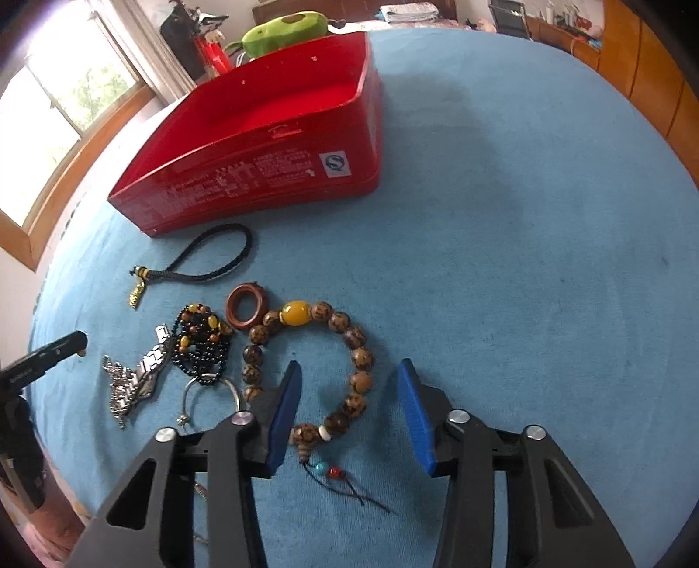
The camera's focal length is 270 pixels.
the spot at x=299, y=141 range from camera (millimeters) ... 129
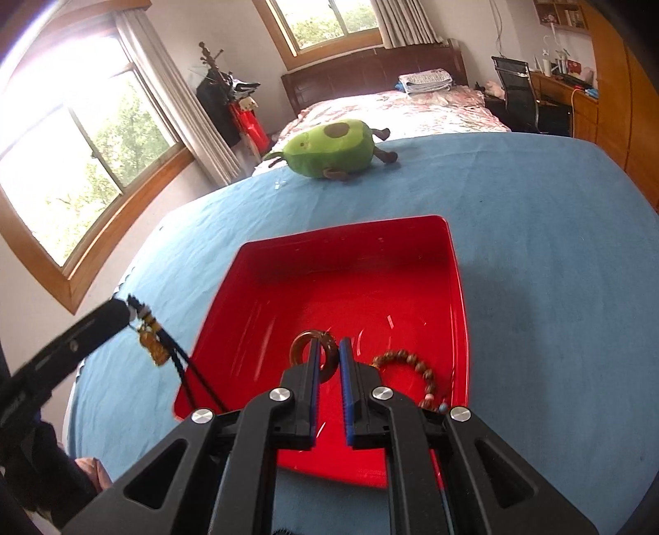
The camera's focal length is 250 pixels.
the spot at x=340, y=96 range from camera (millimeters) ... 2031
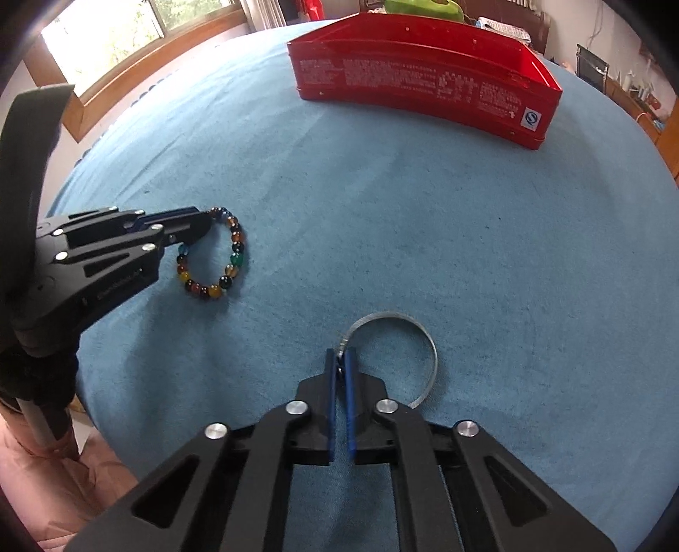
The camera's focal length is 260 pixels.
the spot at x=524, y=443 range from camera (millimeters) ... 92
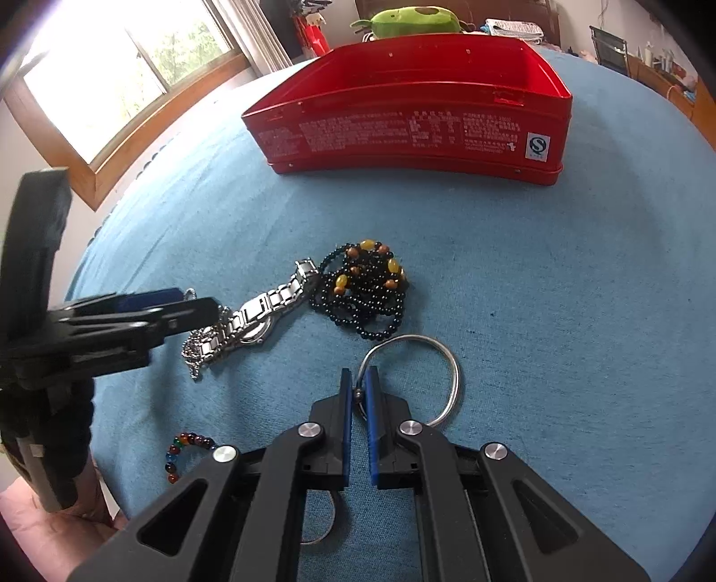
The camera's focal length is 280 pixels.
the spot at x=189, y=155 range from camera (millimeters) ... 382
